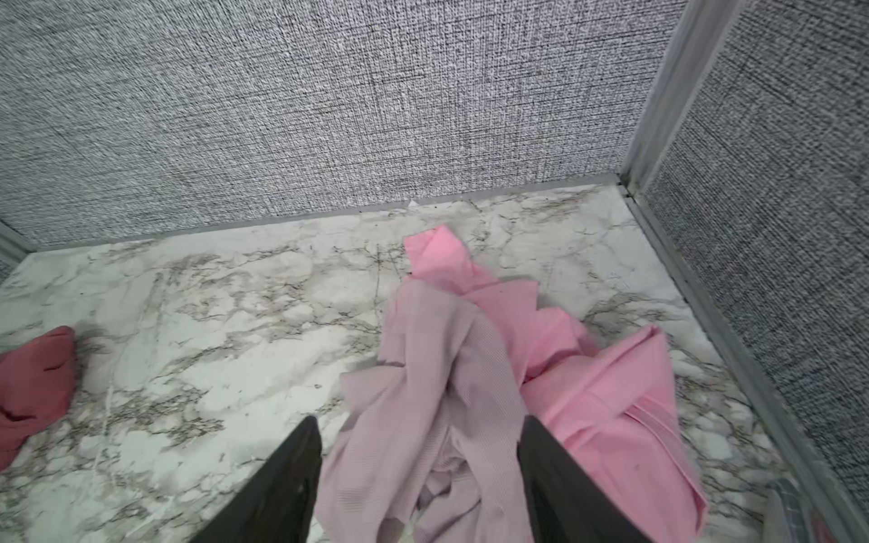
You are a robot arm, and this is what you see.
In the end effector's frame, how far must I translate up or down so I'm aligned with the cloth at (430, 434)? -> 13.7 centimetres down
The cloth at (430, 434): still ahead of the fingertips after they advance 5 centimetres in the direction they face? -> yes
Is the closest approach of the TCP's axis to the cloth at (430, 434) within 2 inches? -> no
